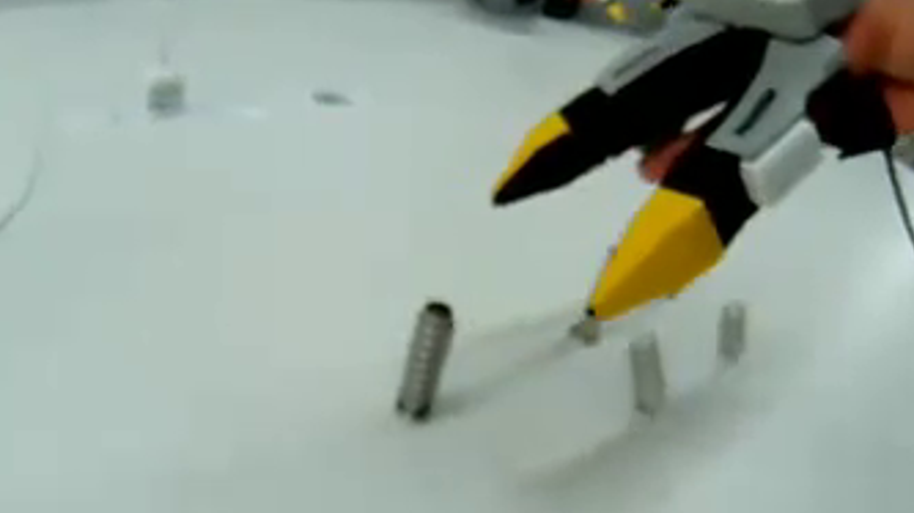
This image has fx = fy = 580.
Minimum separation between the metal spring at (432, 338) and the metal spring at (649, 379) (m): 0.107 metres
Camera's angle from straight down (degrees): 58°
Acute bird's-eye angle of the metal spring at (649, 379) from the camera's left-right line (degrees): 82°
